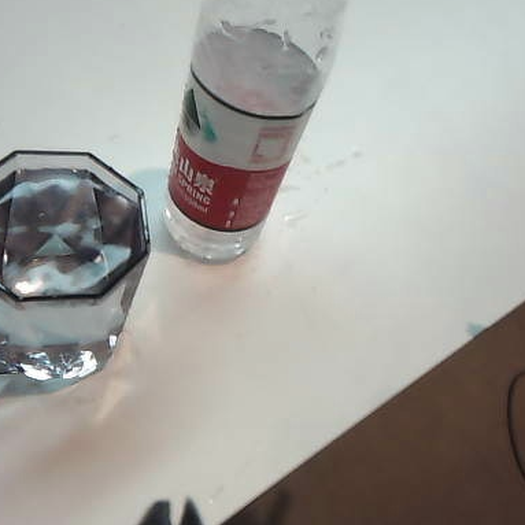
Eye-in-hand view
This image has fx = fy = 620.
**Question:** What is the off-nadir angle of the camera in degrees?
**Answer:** 37

